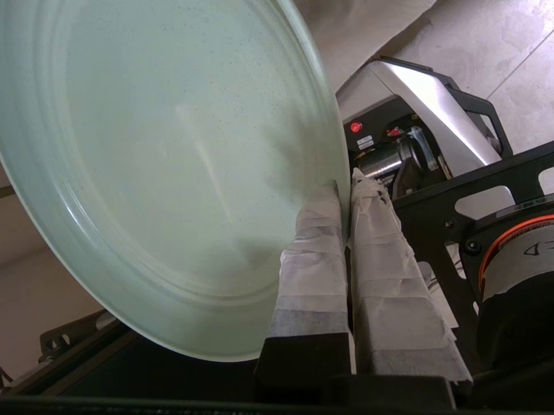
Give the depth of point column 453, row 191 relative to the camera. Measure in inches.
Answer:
Roughly 9.1 inches from the viewpoint.
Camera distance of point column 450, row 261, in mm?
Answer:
I'd say 247 millimetres.
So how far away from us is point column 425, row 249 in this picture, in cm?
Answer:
Roughly 25.6 centimetres from the viewpoint.
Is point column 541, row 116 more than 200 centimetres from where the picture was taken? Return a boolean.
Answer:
false
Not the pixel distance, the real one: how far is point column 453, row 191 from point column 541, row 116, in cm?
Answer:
It comes to 93.2 centimetres.
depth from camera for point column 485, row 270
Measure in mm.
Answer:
213 millimetres or so.
